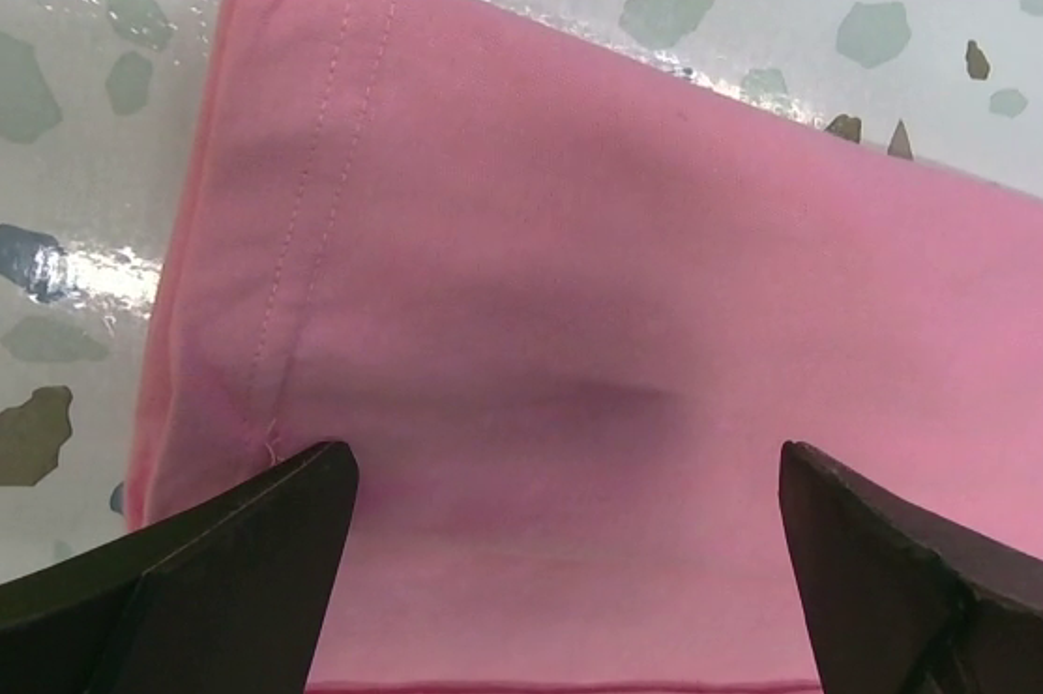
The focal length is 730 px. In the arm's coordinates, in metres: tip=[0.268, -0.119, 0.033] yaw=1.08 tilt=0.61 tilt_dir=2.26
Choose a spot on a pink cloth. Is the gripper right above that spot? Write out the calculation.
Pink cloth: pixel (482, 251)
Going straight down, the gripper lands at: (546, 424)
Offset right in the image: about -0.013 m
Offset up in the image: about 0.041 m
Image right, in the arm's axes = (cos(yaw), sin(yaw)) = (cos(1.08), sin(1.08)) = (0.471, 0.882)
Image up, in the arm's axes = (-sin(yaw), cos(yaw)) = (-0.882, 0.471)
Move = offset right * image right + offset up * image up = -0.013 * (0.471, 0.882) + 0.041 * (-0.882, 0.471) = (-0.042, 0.008) m
Goal = tip + move = (0.268, -0.119) + (-0.042, 0.008) = (0.226, -0.111) m
Distance to move = sqrt((-0.042)^2 + 0.008^2) = 0.043 m
Lined up (within 0.02 m)? 0.043 >= 0.02, so no
